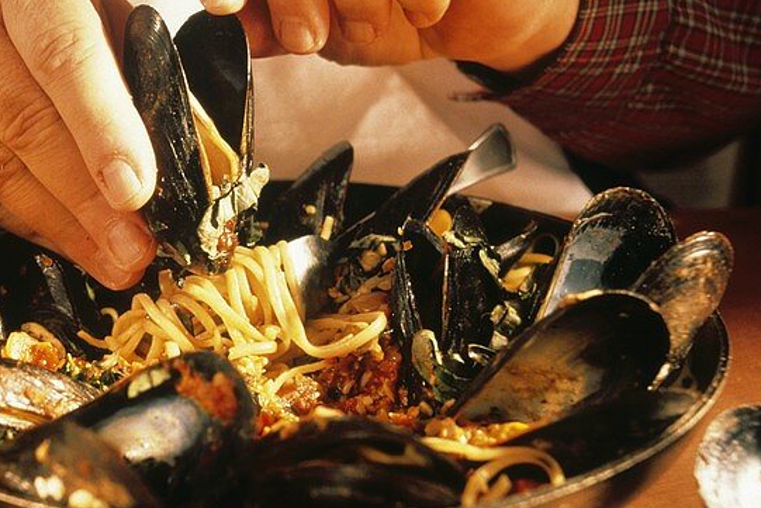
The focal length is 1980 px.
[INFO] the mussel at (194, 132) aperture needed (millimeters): 32
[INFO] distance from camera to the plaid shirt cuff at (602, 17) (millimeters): 776
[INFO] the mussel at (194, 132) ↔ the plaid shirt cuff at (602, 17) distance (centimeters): 24.1
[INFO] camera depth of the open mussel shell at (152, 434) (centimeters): 50.1
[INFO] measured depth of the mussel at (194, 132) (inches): 23.8
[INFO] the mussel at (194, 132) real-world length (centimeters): 7.8
